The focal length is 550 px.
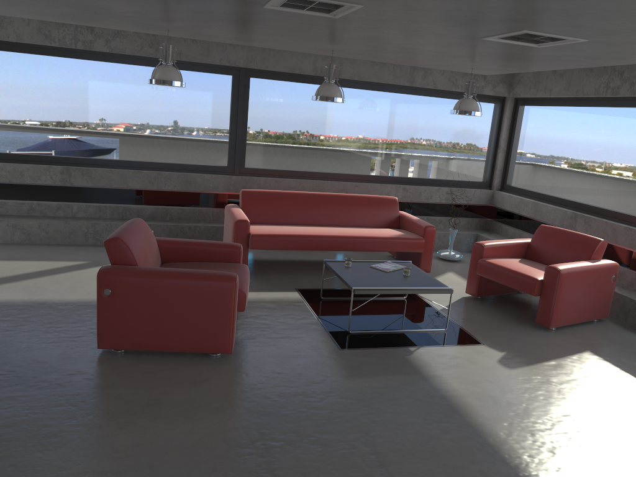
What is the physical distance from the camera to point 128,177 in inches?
293

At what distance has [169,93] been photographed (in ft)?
24.6

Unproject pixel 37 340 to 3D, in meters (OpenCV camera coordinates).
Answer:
(-2.21, 0.80, 4.33)

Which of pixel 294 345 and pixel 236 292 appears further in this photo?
pixel 294 345

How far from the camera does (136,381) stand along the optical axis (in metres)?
3.85

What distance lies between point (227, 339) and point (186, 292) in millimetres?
491

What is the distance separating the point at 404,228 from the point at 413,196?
125 cm

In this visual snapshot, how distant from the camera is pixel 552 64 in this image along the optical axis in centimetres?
568

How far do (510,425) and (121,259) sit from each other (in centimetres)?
306

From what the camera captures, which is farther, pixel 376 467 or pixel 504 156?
pixel 504 156

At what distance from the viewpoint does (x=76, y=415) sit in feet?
11.1

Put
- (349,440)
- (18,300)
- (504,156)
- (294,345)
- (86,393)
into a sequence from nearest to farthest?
(349,440), (86,393), (294,345), (18,300), (504,156)

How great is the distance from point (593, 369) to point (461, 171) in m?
4.77

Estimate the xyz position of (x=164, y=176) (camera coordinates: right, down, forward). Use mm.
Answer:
(-2106, -859, 7576)

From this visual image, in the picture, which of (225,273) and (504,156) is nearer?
(225,273)

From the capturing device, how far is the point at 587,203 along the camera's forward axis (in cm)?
732

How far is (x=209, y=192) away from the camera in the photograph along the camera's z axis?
25.6ft

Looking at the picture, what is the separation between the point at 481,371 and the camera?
14.8 feet

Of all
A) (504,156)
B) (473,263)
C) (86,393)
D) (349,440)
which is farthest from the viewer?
(504,156)

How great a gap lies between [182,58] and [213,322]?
442 cm

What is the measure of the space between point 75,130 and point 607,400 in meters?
6.77

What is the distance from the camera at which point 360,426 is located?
11.6 feet

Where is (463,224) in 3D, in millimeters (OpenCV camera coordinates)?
(2390, -229, 9039)
